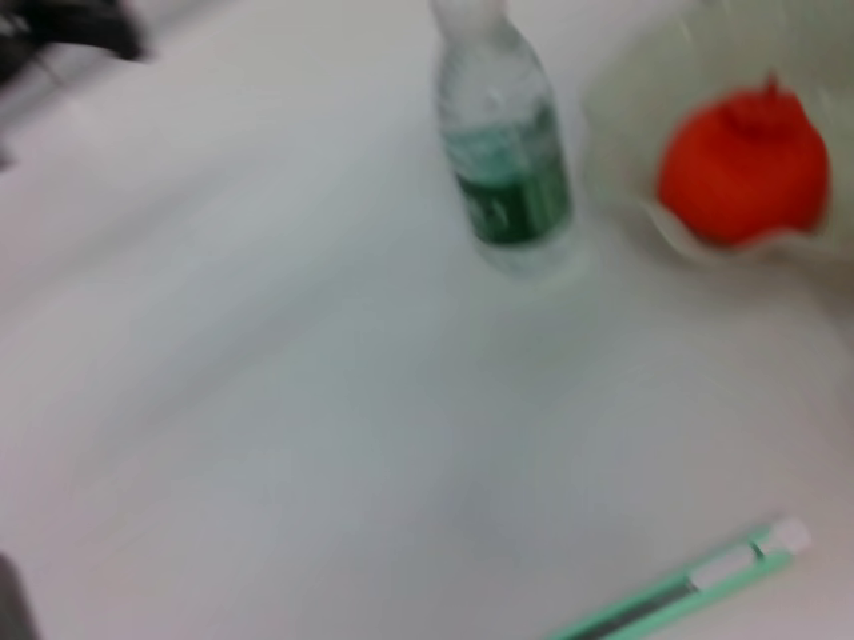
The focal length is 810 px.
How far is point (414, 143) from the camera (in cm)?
58.2
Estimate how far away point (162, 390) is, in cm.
49.8
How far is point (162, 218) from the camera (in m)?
0.607
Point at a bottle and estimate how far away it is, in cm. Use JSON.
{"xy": [499, 127], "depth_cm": 38.4}
